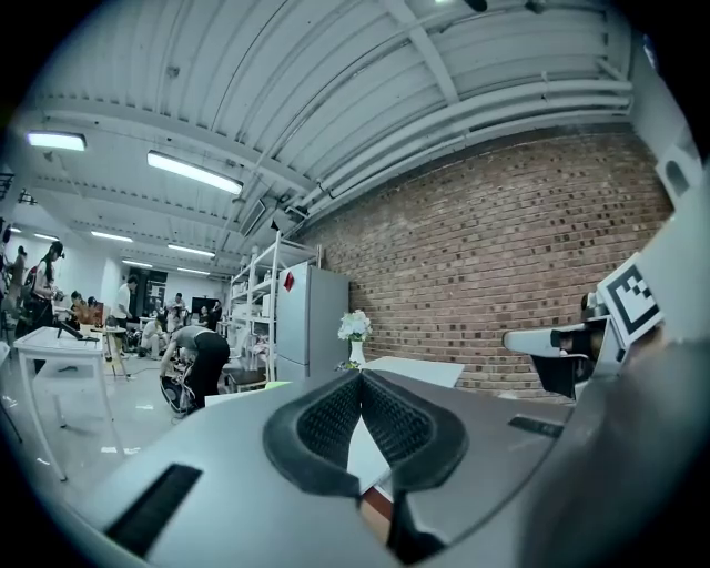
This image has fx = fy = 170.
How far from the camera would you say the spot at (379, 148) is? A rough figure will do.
Approx. 1.3 m
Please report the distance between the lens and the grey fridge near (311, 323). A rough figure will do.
Approx. 1.3 m
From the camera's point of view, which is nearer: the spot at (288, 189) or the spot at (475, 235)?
The spot at (475, 235)
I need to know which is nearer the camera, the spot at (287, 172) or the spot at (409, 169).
The spot at (409, 169)
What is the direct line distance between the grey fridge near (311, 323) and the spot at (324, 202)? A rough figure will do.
Approx. 1.5 m
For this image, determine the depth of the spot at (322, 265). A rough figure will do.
Approx. 2.2 m
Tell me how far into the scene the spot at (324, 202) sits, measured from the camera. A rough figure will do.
Approx. 2.0 m
